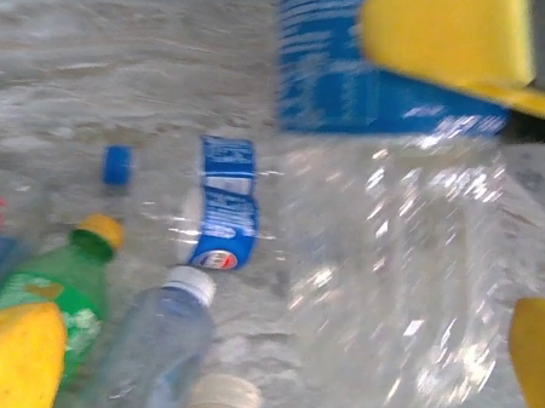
Side of the green bottle the gripper is on (as seen in the image): right
If the robot picked up the green bottle, it would carry it to the blue label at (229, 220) by moving it to the right in the frame.
